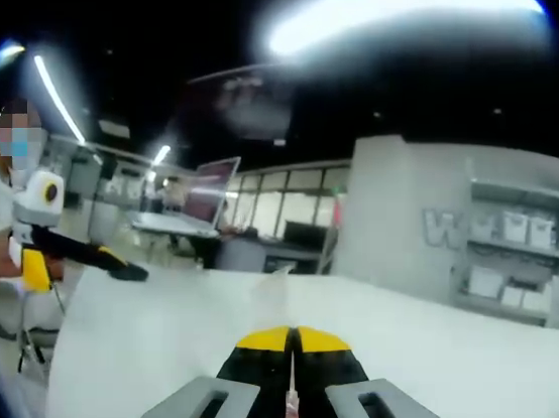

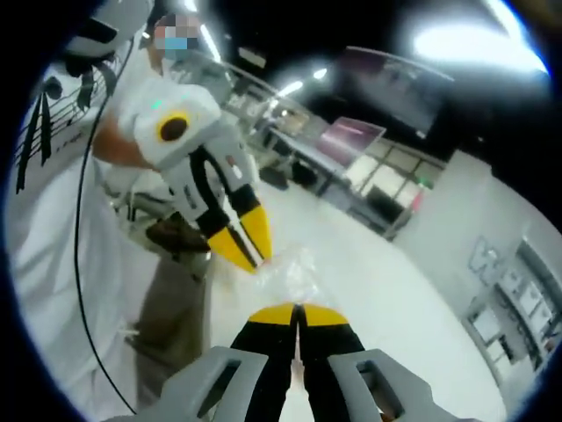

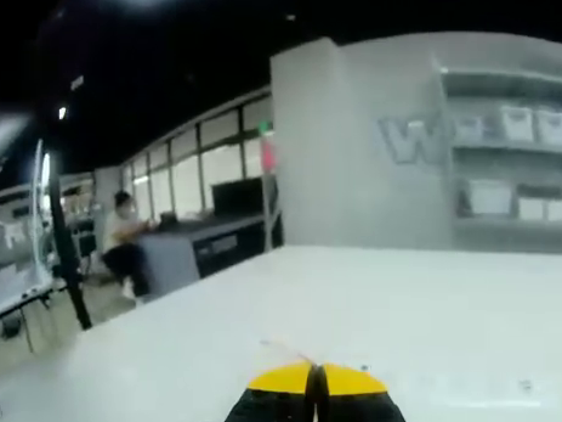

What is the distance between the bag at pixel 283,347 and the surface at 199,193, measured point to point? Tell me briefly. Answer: Roughly 4.14 metres.
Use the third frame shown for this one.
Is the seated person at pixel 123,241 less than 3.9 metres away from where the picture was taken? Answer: yes
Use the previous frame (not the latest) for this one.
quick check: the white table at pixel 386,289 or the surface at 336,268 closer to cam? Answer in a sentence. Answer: The surface at 336,268 is nearer.
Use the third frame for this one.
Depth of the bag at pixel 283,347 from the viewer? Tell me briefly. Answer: Around 0.33 metres.
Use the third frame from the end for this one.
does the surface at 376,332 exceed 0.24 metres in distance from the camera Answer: yes
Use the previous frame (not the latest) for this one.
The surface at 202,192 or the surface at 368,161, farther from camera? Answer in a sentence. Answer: The surface at 368,161 is further.
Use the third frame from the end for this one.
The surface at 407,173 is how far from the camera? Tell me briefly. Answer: Around 2.89 metres.
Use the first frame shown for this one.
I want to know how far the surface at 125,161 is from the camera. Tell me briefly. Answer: Estimated at 4.06 metres.
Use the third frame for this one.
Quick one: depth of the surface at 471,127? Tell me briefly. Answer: Roughly 1.51 metres.
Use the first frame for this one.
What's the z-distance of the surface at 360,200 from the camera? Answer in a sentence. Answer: The depth is 3.31 metres.
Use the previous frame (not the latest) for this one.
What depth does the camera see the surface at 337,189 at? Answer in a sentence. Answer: It's 2.42 metres away.
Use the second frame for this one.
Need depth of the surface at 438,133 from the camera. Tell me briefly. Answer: Roughly 2.47 metres.
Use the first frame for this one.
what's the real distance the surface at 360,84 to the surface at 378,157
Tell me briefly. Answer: Looks like 1.35 metres.
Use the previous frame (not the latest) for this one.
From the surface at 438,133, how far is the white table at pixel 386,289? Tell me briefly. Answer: About 3.77 metres apart.
